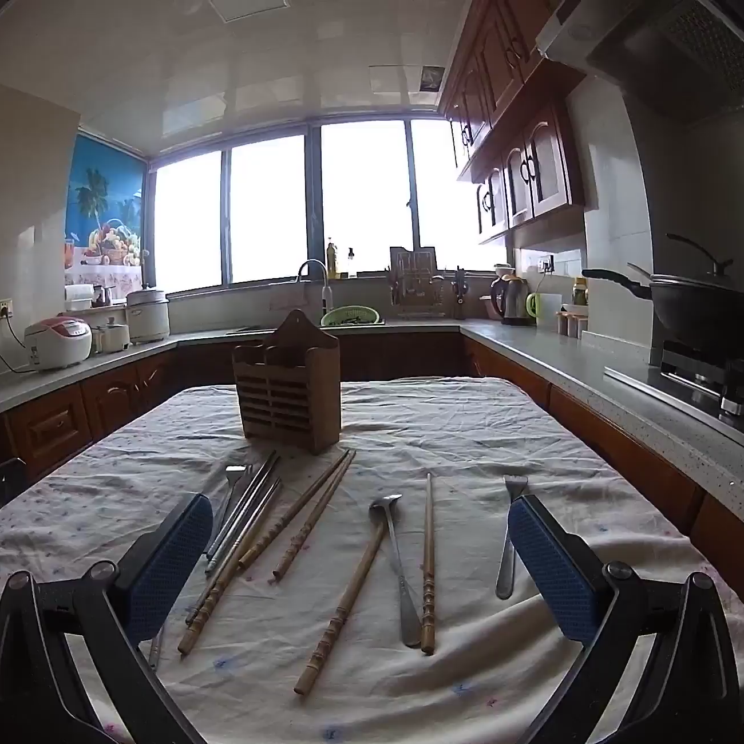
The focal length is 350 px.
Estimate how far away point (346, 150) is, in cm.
201.9
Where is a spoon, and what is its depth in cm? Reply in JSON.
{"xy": [410, 626], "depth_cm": 18.8}
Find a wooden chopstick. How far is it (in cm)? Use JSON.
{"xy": [350, 595], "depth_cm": 21.7}
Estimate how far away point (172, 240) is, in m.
2.24
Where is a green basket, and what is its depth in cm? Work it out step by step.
Location: (353, 313)
Edge pixels: (323, 317), (378, 314)
Size in pixels = sqrt((378 - 323)^2 + (317 - 314)^2) = 55 px
Actual size: about 30.1 cm
Depth = focal length * actual size / size in pixels = 350 * 30.1 / 55 = 191.5 cm
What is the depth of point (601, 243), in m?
0.80
